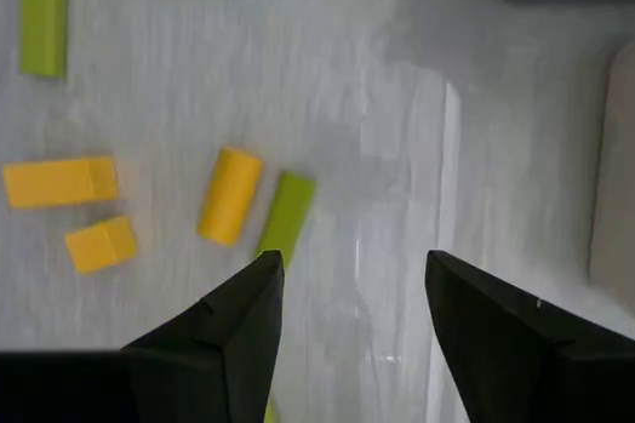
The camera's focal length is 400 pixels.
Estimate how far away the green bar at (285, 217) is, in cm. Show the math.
Physical span ~ 2.5 cm
Edges: (269, 212), (304, 224)
Span in the image = sqrt((304 - 269)**2 + (224 - 212)**2) = 37 px
Distance = focal length * physical span / span in the image = 400 * 2.5 / 37 = 27.0 cm
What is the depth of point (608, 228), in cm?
26.1
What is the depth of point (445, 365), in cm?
29.5
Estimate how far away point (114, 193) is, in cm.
28.2
